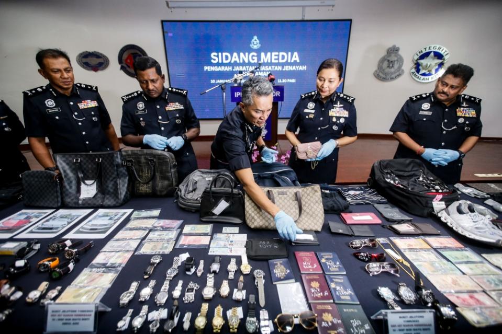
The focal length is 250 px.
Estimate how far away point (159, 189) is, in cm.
153.1
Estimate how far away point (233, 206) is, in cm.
128.4
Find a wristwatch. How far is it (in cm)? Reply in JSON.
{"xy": [260, 286], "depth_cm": 93.8}
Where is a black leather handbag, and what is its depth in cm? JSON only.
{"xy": [93, 179], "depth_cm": 141.1}
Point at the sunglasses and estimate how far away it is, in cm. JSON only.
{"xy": [382, 267], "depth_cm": 100.7}
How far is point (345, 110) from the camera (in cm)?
194.6
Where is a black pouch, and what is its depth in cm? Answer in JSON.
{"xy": [266, 249], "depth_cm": 110.9}
